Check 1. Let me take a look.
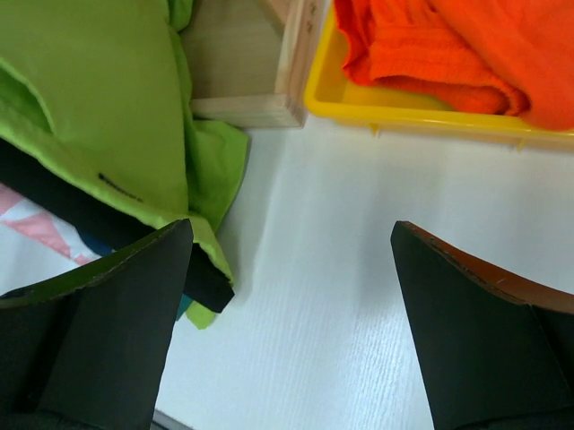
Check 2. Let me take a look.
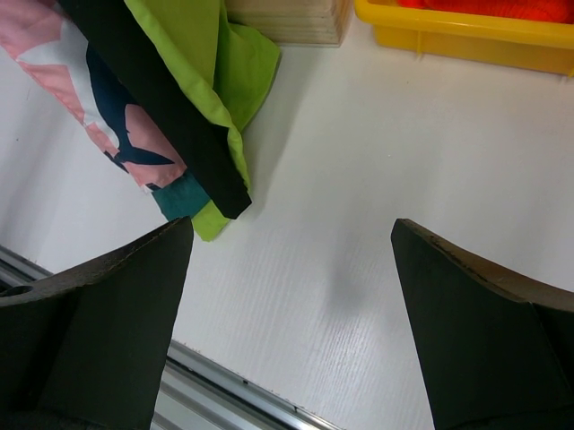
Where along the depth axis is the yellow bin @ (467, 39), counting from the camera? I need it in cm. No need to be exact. Roughly 28 centimetres
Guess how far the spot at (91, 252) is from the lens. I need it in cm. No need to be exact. Roughly 41 centimetres
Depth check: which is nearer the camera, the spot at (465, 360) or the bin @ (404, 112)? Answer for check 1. The spot at (465, 360)
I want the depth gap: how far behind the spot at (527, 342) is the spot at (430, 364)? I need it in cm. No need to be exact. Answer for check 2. Roughly 5 centimetres
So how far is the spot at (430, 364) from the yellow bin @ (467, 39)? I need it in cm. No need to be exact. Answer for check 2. Roughly 27 centimetres
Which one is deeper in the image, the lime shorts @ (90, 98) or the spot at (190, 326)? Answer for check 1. The spot at (190, 326)
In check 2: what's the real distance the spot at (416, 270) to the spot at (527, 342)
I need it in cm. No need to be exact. Roughly 6 centimetres
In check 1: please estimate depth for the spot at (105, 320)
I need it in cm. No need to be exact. Roughly 8 centimetres
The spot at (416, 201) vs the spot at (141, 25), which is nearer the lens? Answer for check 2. The spot at (141, 25)
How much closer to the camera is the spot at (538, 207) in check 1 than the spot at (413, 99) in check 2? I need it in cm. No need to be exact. 5 centimetres
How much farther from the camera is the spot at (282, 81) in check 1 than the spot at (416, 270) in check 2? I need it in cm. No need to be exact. 21 centimetres
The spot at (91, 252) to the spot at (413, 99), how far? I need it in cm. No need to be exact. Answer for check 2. Roughly 40 centimetres
